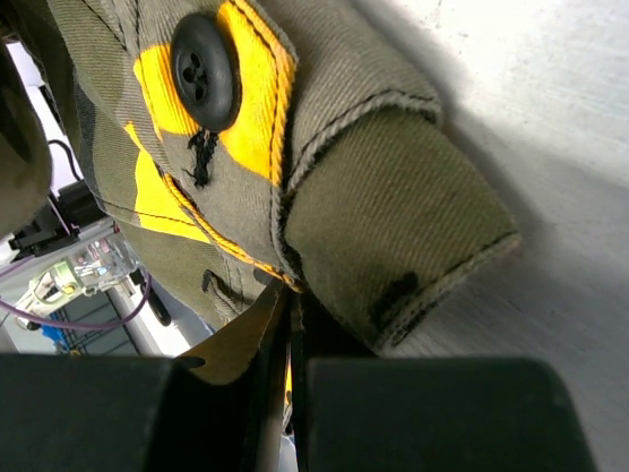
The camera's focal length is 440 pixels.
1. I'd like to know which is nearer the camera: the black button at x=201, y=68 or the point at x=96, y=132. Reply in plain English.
In this photo, of the black button at x=201, y=68 and the point at x=96, y=132, the one closer to the camera is the black button at x=201, y=68.
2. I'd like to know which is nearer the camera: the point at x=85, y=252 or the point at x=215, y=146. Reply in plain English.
In this photo, of the point at x=85, y=252 and the point at x=215, y=146, the one closer to the camera is the point at x=215, y=146.
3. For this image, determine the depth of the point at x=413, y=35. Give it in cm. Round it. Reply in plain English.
Seen from the camera, the point at x=413, y=35 lies at a depth of 7 cm.
